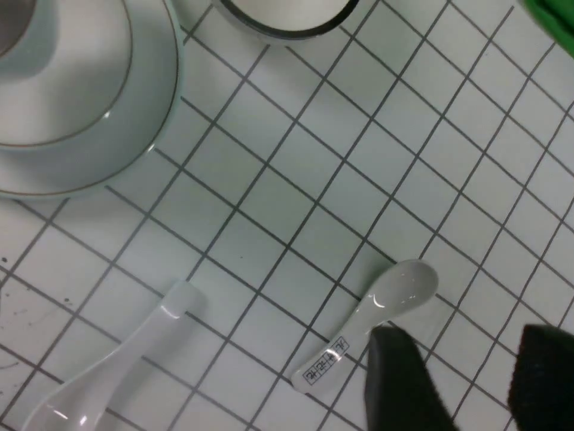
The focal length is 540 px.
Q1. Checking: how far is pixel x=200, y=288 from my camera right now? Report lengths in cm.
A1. 37.5 centimetres

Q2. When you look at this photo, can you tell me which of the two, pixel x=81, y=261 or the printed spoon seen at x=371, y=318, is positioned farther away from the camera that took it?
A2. the printed spoon seen at x=371, y=318

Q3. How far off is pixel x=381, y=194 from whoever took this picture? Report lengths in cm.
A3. 42.5 centimetres

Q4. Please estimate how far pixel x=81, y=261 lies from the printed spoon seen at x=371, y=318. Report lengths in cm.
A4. 21.0 centimetres

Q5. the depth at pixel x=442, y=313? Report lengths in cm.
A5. 43.7 centimetres

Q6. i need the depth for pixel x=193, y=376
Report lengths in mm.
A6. 371 millimetres

